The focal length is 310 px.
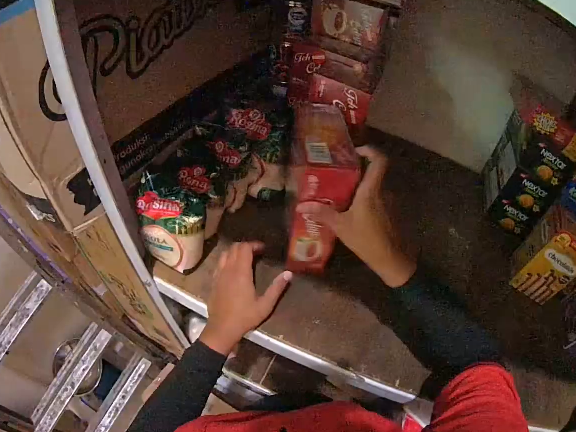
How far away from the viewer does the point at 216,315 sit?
0.37 meters

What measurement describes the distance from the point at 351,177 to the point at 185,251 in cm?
23.5

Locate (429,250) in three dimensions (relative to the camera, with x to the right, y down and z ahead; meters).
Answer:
(0.239, 0.055, 0.477)

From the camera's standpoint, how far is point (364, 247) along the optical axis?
32.7 cm

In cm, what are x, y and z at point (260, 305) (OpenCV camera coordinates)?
(-3.3, 11.3, 37.6)

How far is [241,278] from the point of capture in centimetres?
38.5

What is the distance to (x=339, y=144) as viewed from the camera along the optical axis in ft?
1.12

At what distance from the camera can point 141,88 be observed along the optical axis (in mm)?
309

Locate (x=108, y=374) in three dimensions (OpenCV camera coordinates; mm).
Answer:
(-855, 765, 1152)

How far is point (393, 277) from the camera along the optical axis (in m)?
0.32

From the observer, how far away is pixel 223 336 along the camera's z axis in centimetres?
35.6

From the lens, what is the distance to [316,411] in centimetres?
28.6

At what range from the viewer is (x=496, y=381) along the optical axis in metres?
0.24
